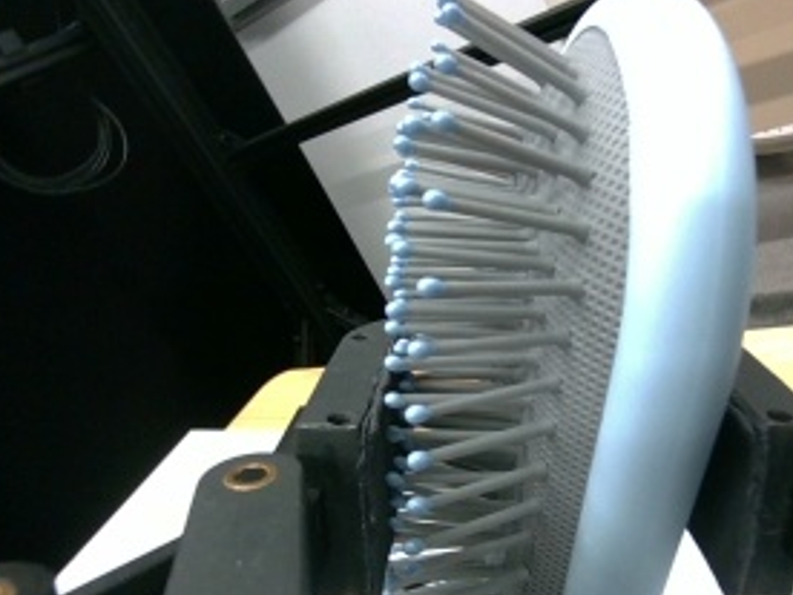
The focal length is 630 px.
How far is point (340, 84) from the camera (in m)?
1.427
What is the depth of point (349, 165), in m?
1.578
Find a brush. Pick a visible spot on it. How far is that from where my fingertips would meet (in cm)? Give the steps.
Where the fingertips would meet: at (524, 366), depth: about 11.2 cm
Brush: at (573, 185), depth: about 7.4 cm
Forward = object depth - fingertip depth = 7.4 - 11.2 = -3.8 cm
Right of the fingertips: about 0.3 cm
Down from the fingertips: about -2.4 cm
Total distance = sqrt(forward^2 + right^2 + down^2) = sqrt((-3.8)^2 + 0.3^2 + (-2.4)^2) = 4.5 cm
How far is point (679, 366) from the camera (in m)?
0.064
